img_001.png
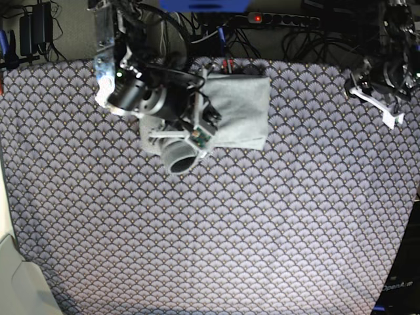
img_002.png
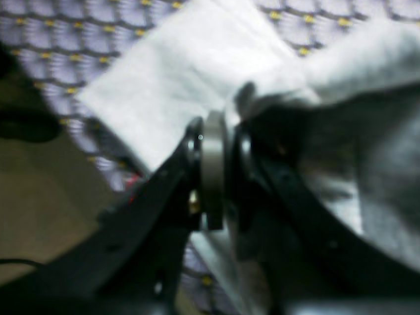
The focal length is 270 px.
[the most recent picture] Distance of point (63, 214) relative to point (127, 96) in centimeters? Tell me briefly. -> It comes to 92.3 cm.
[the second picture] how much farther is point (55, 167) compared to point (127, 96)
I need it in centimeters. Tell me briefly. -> My estimate is 77.6 cm.
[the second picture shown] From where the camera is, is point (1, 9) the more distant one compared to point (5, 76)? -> Nope
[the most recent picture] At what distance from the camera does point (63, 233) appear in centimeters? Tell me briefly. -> Roughly 98.5 cm from the viewpoint.
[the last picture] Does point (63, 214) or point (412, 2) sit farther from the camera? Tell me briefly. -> Point (63, 214) is farther.
